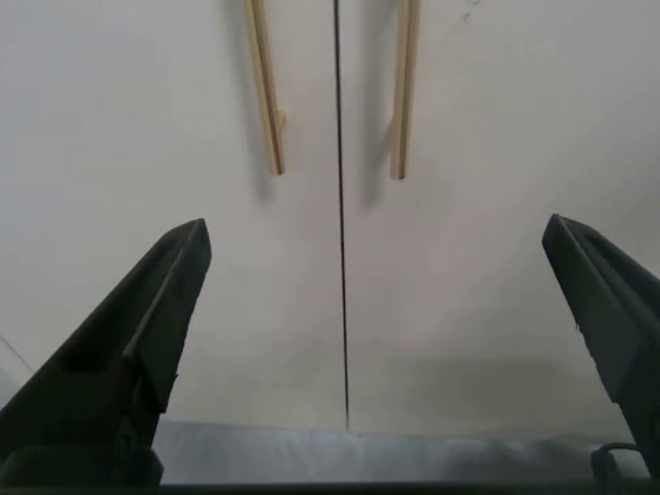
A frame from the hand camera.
(1) Tell me the distance from the viewpoint to the surface at (356,43). Answer in centimeters.
Solution: I'd say 22.6cm.
(2) Could you estimate how far the surface at (267,417) is from the camera, in centimeters?
Solution: I'd estimate 55.2cm.
(3) In terms of distance to the camera, which is greater: the surface at (275,191) or the surface at (268,399)?
Solution: That's the surface at (268,399).
(4) What's the range from the camera to the surface at (131,63), in centimeters?
Solution: Roughly 24.3cm from the viewpoint.
(5) Which one's nearer, the surface at (256,279) or the surface at (245,200)?
Solution: The closer one is the surface at (245,200).
(6) How far is it from the surface at (268,399) over to the surface at (131,63), in centimeters?
Solution: That's roughly 39.0cm.
